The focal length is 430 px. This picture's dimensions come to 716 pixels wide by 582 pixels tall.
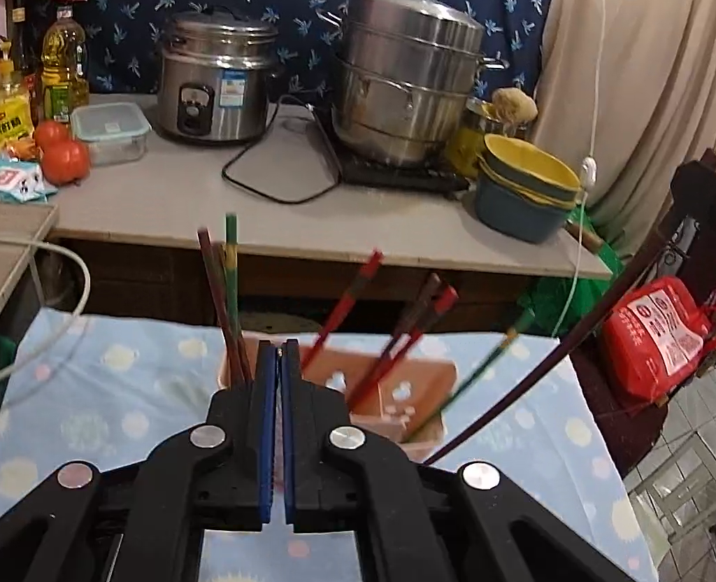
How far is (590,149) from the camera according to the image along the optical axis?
3.606ft

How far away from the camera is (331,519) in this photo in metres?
0.069

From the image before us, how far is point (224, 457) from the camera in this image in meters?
0.075

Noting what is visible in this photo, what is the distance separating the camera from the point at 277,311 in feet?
3.768

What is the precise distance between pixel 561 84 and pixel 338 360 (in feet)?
3.387

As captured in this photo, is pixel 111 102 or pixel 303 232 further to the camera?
pixel 111 102

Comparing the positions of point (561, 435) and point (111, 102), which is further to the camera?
point (111, 102)

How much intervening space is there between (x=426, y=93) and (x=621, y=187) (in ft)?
2.923

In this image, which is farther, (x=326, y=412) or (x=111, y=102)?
(x=111, y=102)

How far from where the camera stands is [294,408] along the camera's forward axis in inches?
3.66

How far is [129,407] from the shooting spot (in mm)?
394

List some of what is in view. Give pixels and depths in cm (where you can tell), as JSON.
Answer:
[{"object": "counter", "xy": [263, 226], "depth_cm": 64.7}, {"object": "red bag", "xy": [656, 331]}, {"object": "blue dotted tablecloth", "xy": [110, 380], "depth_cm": 40.9}, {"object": "rice cooker", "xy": [217, 80], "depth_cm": 70.5}, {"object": "steel steamer pot", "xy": [407, 80], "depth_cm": 70.3}, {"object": "pink utensil holder", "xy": [390, 380], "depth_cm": 36.8}]

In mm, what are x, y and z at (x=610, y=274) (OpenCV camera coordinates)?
(566, -19, 841)

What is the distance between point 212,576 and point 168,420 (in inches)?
6.75

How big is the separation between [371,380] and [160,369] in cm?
24.8

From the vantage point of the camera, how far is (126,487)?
0.217 feet

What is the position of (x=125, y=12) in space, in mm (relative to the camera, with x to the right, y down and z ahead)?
(-559, -695, 791)

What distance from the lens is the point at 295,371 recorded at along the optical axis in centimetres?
10.7
